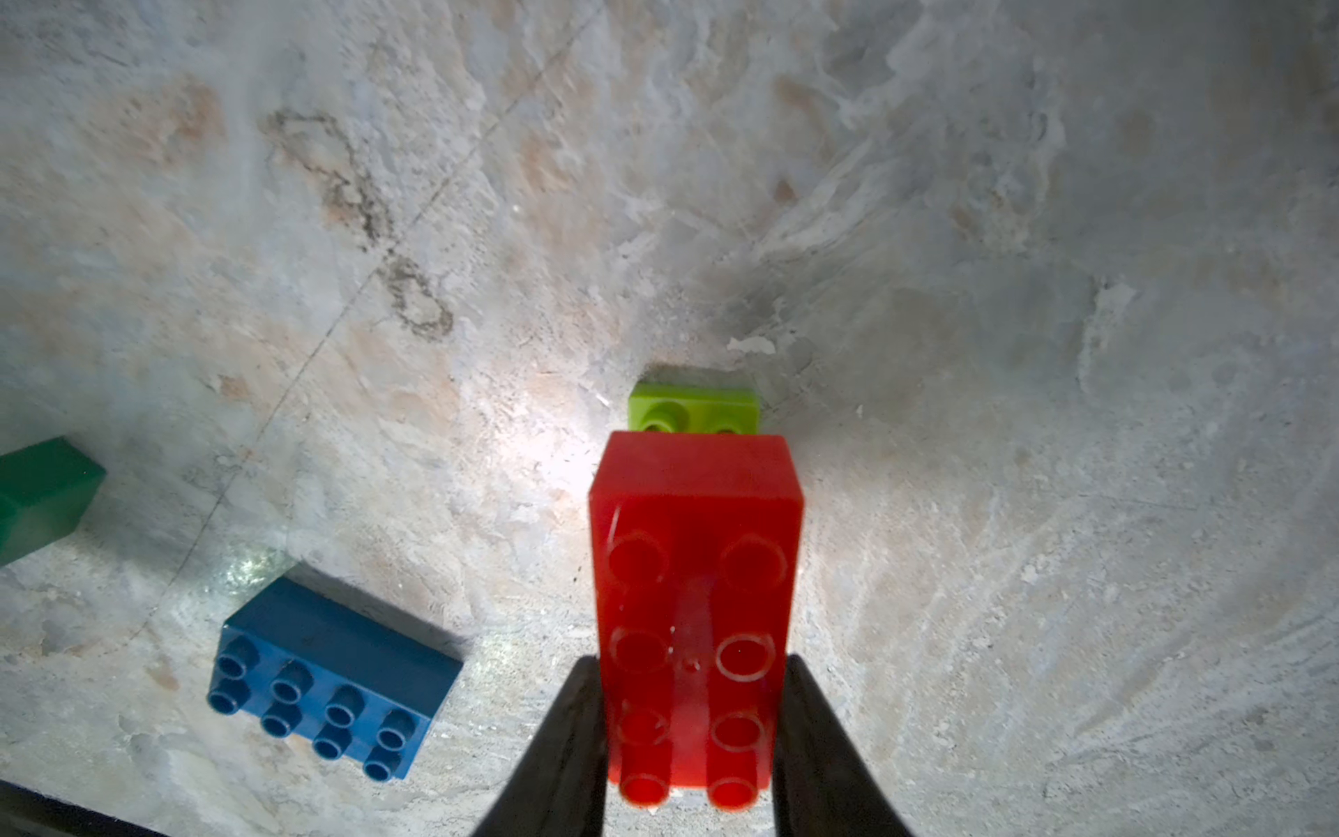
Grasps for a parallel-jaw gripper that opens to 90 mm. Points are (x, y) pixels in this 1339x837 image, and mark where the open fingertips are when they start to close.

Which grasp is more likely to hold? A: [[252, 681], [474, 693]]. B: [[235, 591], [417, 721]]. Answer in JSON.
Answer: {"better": "A", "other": "finger_hits_object"}

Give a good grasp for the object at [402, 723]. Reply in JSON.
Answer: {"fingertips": [[222, 594], [471, 719]]}

